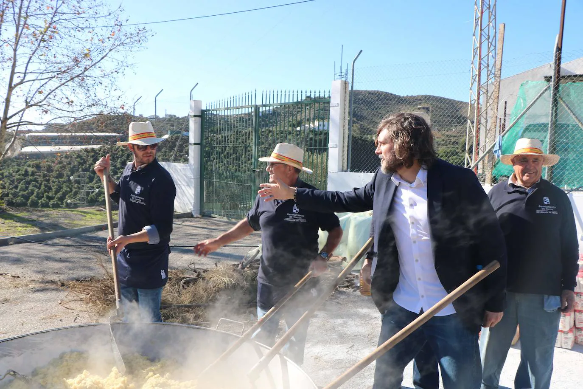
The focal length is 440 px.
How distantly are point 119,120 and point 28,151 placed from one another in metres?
7.45

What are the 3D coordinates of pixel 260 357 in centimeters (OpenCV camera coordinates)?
(-17, 88, 240)

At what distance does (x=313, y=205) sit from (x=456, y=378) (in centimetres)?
125

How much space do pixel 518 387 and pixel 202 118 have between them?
10.4 meters

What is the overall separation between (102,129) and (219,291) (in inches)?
292

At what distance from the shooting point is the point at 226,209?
11.8m

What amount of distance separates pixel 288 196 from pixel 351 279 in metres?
4.07

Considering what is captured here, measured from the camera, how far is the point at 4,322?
4.83 m

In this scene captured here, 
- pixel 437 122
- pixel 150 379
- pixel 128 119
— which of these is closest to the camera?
pixel 150 379

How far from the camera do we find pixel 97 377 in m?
2.34

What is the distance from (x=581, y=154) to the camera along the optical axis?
6.53 metres

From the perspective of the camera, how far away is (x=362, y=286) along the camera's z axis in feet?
10.5

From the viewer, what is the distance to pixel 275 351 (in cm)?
222

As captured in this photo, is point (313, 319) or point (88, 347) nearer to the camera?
point (88, 347)

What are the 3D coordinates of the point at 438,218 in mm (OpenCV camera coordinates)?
(750, 122, 2260)

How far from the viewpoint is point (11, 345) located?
2.29 metres

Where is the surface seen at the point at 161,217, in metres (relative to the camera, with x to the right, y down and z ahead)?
(-0.97, 0.17, 3.29)

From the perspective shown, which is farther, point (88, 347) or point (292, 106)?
point (292, 106)

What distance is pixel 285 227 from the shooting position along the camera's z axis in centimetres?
313

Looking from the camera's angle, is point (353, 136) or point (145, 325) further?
point (353, 136)

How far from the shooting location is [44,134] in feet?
36.1

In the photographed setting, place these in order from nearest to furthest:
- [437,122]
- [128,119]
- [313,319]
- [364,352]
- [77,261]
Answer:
[364,352], [313,319], [77,261], [437,122], [128,119]

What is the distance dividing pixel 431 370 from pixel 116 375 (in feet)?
6.15
